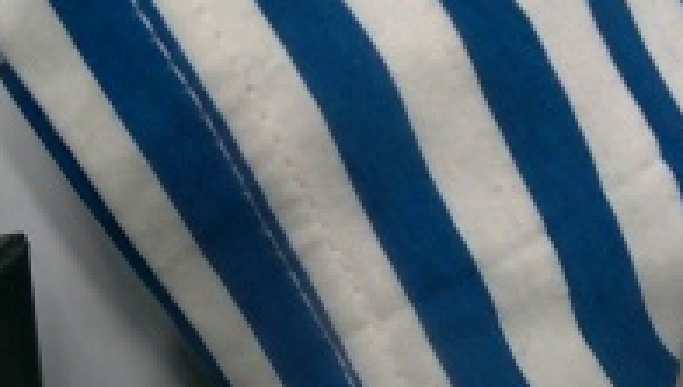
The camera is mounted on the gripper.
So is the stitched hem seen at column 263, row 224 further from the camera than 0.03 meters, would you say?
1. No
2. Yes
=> 2.
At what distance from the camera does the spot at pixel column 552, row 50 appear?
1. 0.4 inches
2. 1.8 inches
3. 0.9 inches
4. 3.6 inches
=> 4.
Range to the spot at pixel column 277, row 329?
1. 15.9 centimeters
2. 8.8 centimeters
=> 2.
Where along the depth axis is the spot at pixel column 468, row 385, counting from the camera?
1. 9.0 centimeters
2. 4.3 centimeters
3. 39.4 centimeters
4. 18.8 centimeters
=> 1.
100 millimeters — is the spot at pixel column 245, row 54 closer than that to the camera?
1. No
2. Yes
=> 2.
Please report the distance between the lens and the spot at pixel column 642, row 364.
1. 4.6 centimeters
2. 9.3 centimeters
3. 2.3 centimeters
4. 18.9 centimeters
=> 2.
